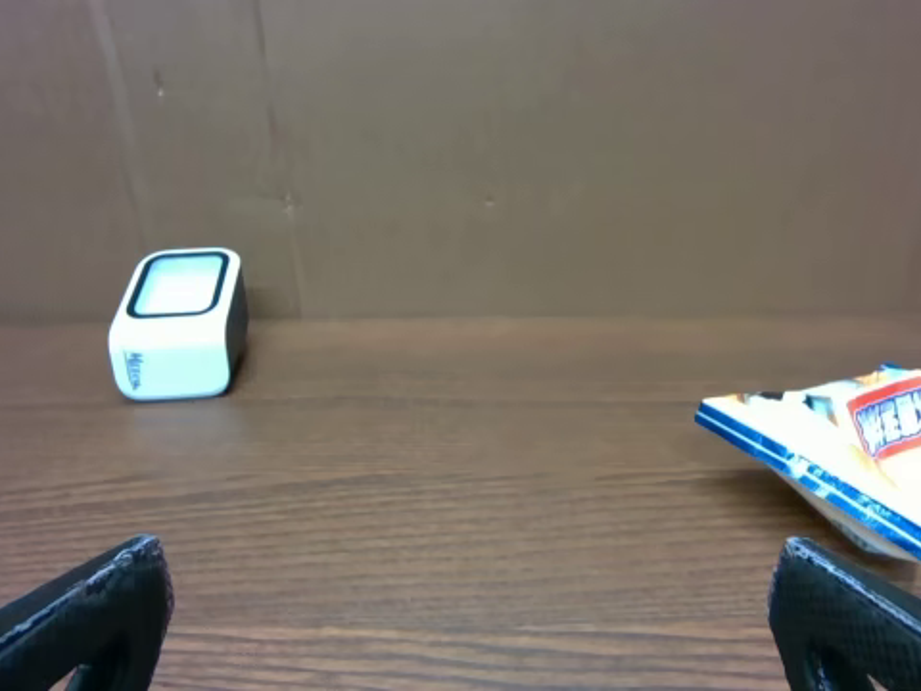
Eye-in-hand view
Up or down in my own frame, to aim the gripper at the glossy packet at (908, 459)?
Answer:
down
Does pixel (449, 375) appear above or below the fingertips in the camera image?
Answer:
above
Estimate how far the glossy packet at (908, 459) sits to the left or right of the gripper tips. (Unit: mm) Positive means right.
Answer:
+260
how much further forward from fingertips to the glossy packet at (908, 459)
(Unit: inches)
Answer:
9.2
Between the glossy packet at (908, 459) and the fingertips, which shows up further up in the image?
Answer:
the glossy packet at (908, 459)
